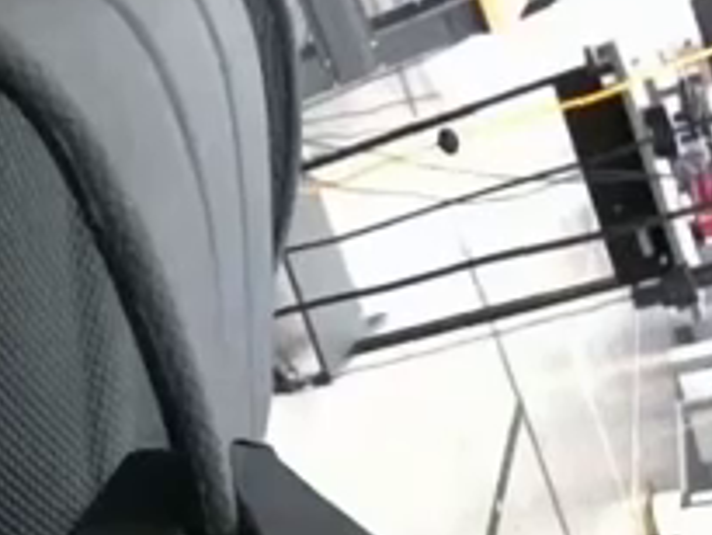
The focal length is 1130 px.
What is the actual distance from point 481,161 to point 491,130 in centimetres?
7.7

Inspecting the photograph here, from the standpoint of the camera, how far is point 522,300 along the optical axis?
9.692 feet

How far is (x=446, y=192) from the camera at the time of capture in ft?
9.115

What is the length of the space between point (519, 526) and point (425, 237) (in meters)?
1.466

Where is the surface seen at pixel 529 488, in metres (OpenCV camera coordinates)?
(0.601, 0.802, 4.302)

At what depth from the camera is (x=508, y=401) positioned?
4.381 meters

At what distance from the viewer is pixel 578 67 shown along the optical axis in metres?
2.589

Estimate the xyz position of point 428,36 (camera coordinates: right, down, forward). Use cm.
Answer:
(14.0, -49.0, 250.4)

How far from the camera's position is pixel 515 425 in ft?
14.531

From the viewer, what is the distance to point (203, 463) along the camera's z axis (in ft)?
0.310

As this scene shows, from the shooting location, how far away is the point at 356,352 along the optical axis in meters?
2.985

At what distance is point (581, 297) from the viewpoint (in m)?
2.865

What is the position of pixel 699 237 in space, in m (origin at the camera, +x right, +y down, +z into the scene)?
(0.688, -0.059, 2.564)

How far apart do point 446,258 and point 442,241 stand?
0.157 feet

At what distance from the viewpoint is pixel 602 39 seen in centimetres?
257.2

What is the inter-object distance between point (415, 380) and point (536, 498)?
100.2 cm

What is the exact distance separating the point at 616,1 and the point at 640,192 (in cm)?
40.6
